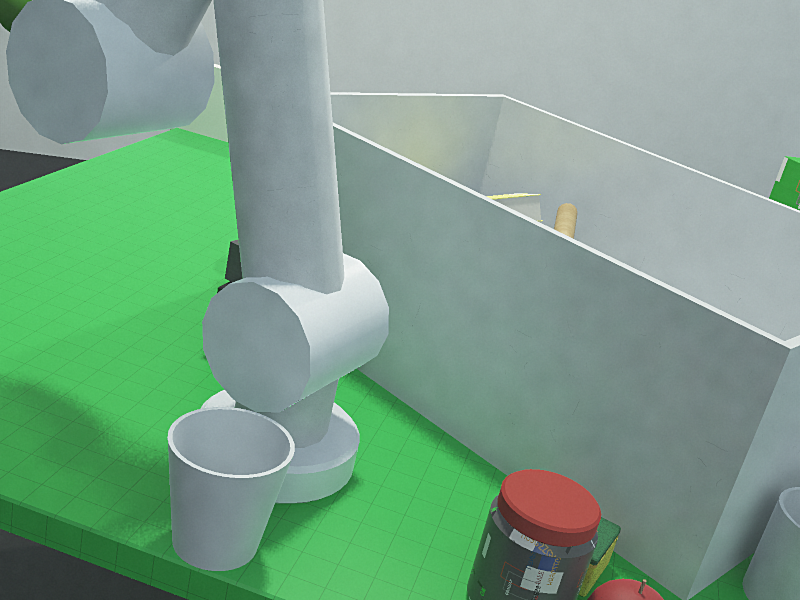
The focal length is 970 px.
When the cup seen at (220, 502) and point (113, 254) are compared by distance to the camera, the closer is the cup seen at (220, 502).
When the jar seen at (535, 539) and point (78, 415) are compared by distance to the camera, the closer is the jar seen at (535, 539).
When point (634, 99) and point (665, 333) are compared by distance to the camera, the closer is point (665, 333).
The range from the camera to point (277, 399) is 70 cm.
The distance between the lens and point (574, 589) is 65 cm.
